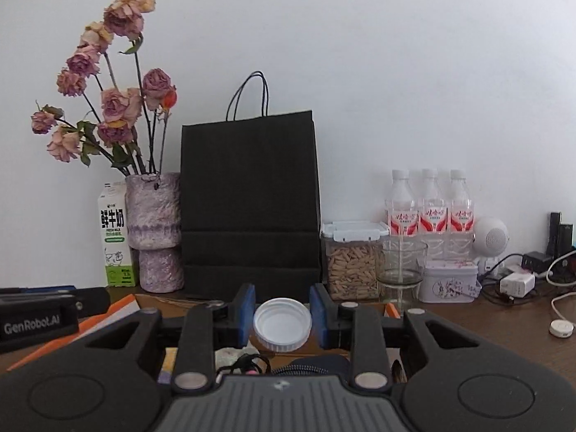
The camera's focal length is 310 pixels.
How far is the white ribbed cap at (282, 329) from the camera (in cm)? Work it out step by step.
True span ≈ 2.3 cm
Edges: (282, 297), (282, 353)
Apparent span = 353 − 297 = 56 px
Depth = focal length × true span ÷ apparent span = 310 × 2.3 ÷ 56 = 12.7 cm
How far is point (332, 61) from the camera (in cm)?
58.3
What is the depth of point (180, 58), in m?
0.637
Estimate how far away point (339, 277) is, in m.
0.521
